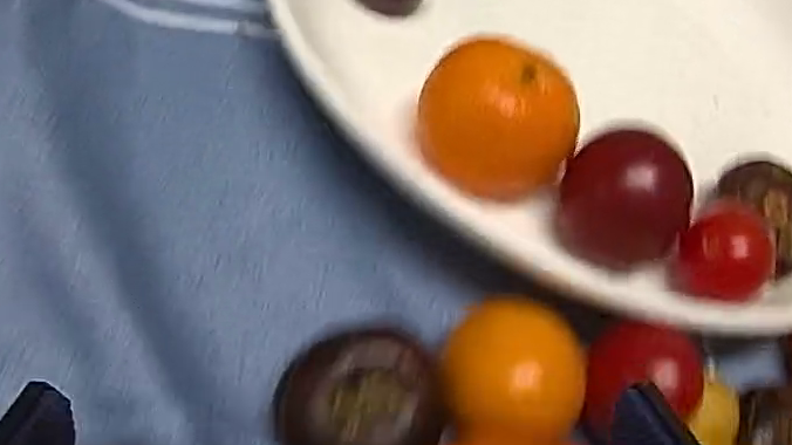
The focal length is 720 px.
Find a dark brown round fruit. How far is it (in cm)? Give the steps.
Position in the image: (361, 410)
Endpoints: (275, 429), (439, 388)
Size in pixels = sqrt((439 - 275)^2 + (429 - 388)^2) = 169 px
Physical size: about 3.6 cm
Depth = focal length * physical size / size in pixels = 720 * 3.6 / 169 = 15.3 cm
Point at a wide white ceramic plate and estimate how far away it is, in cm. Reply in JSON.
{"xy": [674, 24], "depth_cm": 28.1}
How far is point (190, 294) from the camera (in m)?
0.17
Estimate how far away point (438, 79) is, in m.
0.19
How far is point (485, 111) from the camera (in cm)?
18.1
